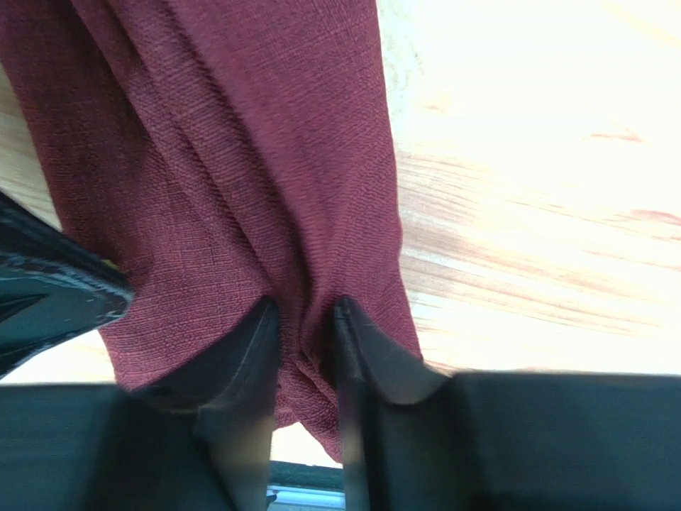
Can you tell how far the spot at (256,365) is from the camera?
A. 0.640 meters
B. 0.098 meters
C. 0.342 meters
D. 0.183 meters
B
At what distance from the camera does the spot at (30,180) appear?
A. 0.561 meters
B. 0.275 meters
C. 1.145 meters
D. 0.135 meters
D
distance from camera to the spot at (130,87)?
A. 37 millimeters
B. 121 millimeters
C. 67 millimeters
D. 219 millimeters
B
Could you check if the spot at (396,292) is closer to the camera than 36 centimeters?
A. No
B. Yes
B
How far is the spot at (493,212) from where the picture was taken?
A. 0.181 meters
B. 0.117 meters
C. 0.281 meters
A
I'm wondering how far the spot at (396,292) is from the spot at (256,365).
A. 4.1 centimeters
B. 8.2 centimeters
B
